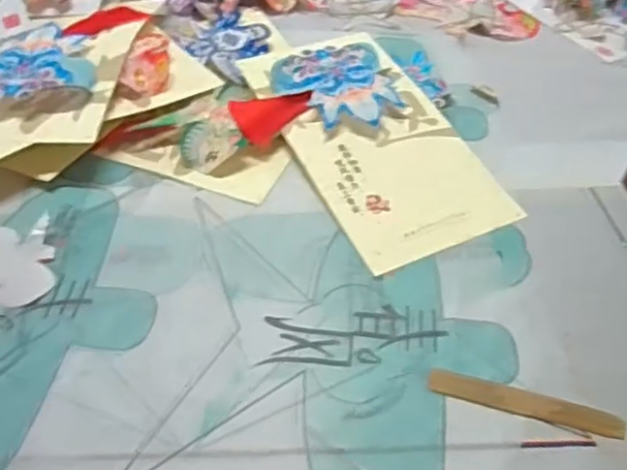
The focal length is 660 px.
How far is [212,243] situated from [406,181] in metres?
0.202

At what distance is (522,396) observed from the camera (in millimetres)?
512

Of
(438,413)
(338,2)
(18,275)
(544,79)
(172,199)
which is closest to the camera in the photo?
(438,413)

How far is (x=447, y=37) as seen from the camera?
0.848 metres

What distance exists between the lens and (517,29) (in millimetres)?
879

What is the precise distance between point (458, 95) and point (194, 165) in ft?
1.041

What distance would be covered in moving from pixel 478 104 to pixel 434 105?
0.227 ft

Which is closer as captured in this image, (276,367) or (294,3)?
(276,367)

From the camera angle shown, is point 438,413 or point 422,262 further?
point 422,262

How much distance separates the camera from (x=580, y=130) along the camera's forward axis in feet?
2.407

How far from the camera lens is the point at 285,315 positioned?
1.816ft

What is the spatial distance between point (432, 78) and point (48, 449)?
55.0 cm

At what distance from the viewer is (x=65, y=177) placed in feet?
2.147

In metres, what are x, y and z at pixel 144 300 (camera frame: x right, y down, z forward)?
(-0.141, 0.055, 0.564)

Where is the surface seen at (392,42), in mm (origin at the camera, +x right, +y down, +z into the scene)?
(100, -242, 824)

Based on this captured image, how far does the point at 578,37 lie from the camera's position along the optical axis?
0.872m

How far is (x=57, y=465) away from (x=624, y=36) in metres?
0.824

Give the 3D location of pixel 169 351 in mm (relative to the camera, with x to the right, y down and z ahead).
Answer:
(-113, 91, 528)

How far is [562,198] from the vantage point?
0.659 metres

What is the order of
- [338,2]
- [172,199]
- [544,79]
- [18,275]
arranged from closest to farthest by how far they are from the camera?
[18,275]
[172,199]
[544,79]
[338,2]

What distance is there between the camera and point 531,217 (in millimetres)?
639

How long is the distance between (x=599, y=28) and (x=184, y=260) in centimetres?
64.9
